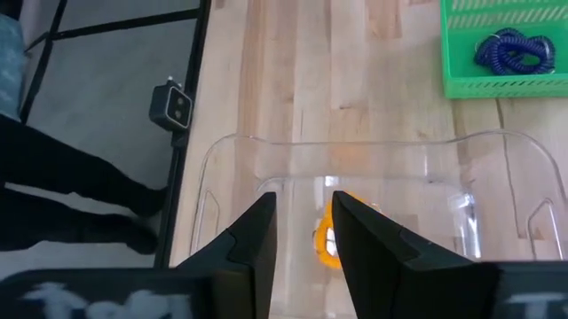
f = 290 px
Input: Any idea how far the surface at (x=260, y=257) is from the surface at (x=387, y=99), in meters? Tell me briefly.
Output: 0.309 m or so.
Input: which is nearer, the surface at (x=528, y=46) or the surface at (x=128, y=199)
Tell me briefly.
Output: The surface at (x=528, y=46) is the nearer one.
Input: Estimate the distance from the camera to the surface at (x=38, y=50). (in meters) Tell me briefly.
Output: The depth is 1.852 m.
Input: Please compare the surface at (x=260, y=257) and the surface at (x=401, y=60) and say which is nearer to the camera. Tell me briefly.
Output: That's the surface at (x=260, y=257).
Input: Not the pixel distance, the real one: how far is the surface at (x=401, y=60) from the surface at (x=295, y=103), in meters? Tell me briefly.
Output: About 0.136 m, straight-line.
